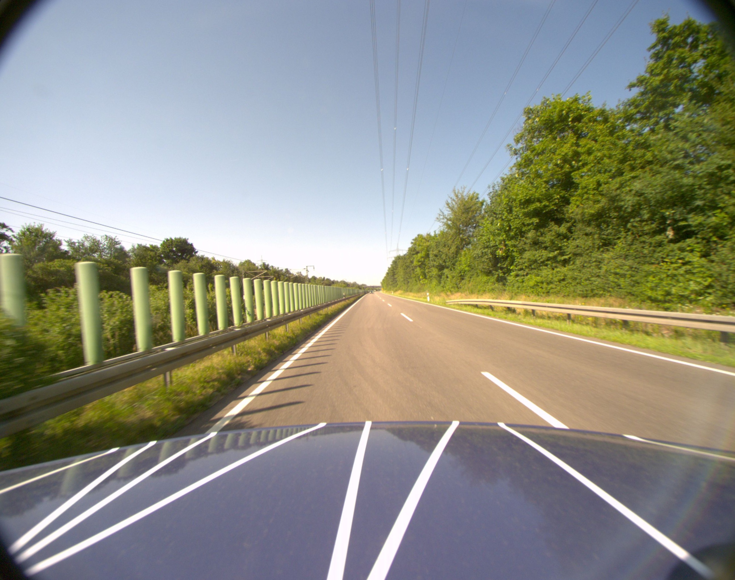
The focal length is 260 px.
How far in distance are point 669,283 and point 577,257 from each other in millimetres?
6272

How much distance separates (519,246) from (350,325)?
12.4 m

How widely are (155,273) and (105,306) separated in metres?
46.4

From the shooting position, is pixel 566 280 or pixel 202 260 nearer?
pixel 566 280

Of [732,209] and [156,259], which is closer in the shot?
[732,209]

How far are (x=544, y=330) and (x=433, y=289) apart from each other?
3174 cm

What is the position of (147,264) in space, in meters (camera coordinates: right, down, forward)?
(-36.44, -4.66, 42.41)

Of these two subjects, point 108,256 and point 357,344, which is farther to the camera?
point 108,256

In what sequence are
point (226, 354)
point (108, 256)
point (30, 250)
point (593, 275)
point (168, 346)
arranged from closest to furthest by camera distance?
1. point (168, 346)
2. point (226, 354)
3. point (593, 275)
4. point (30, 250)
5. point (108, 256)

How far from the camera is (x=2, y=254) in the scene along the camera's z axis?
26.0m

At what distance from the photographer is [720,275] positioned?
7.11m

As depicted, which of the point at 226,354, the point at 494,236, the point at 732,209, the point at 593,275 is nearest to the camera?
the point at 226,354

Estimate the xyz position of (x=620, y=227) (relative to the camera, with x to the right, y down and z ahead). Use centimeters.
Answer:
(1050, -274, 1077)

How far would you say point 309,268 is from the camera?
52610mm

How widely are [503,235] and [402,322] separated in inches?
443

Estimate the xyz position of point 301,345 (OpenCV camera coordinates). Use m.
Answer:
(-2.12, 1.65, 8.10)

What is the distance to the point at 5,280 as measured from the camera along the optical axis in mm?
2265

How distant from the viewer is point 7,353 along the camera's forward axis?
6.77ft

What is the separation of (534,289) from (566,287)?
199 cm

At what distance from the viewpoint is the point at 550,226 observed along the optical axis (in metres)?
14.4

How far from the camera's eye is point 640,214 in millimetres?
9746

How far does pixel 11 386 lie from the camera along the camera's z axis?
2.09m

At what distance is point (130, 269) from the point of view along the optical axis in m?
41.0
